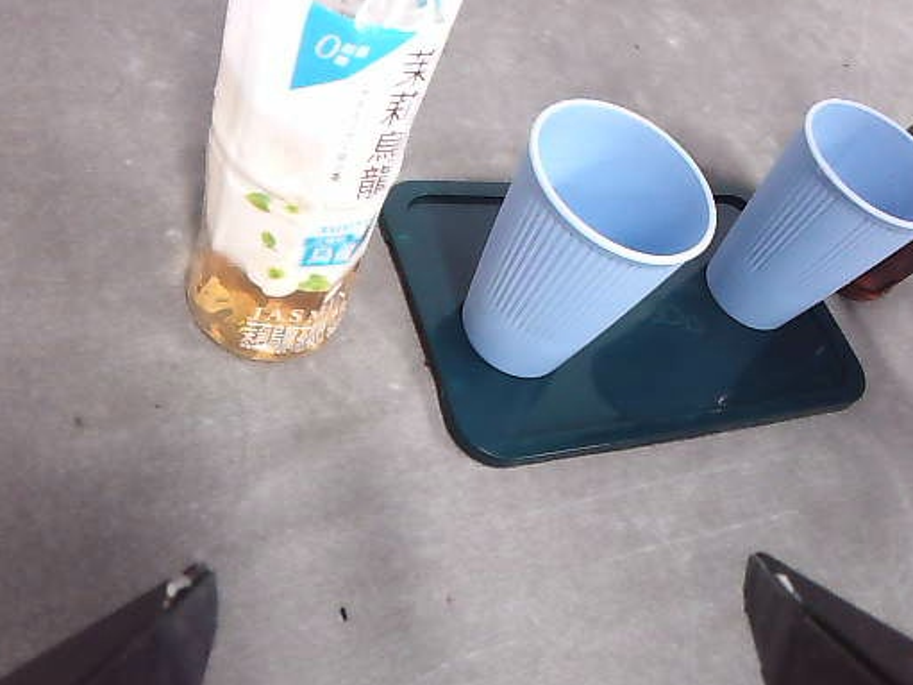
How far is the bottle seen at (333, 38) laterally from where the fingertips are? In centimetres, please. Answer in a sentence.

Taken left-right from the claw, the bottle seen at (333, 38) is located 4.1 cm to the left.

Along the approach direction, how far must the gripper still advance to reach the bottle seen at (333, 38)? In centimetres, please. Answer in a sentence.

Along where the gripper points, the separation between its tips and the bottle seen at (333, 38) is 13.2 cm.

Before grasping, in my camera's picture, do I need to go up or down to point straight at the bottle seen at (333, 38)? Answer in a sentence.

In my own camera frame, to point at the bottle seen at (333, 38) I have to go up.

